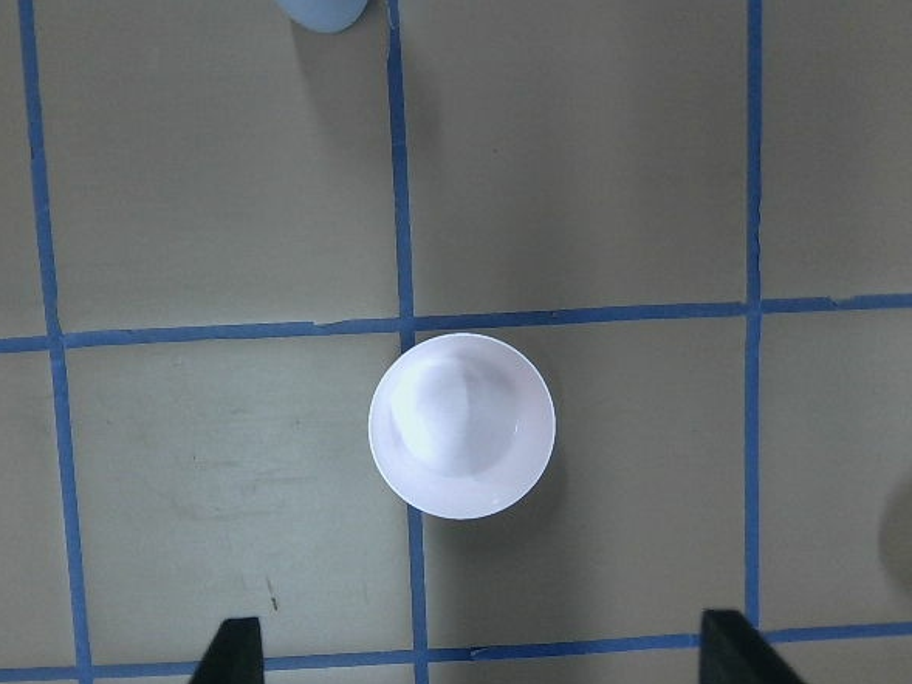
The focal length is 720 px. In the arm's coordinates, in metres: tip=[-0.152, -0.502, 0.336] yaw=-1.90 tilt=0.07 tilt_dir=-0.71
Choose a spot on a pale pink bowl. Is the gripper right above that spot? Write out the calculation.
Pale pink bowl: pixel (462, 426)
Spot straight below the gripper: (430, 432)
Offset right in the image ≈ 0.023 m
Offset up in the image ≈ 0.005 m
Image right, in the arm's axes = (cos(yaw), sin(yaw)) = (cos(-1.90), sin(-1.90)) = (-0.323, -0.946)
Image up, in the arm's axes = (-sin(yaw), cos(yaw)) = (0.946, -0.323)
Move = offset right × image right + offset up × image up = 0.023 × (-0.323, -0.946) + 0.005 × (0.946, -0.323) = (-0.003, -0.023) m
Goal = tip + move = (-0.152, -0.502) + (-0.003, -0.023) = (-0.155, -0.525) m
Distance to move = √((-0.003)² + (-0.023)²) = 0.023 m
Lined up (within 0.02 m)? 0.023 ≥ 0.02, so no
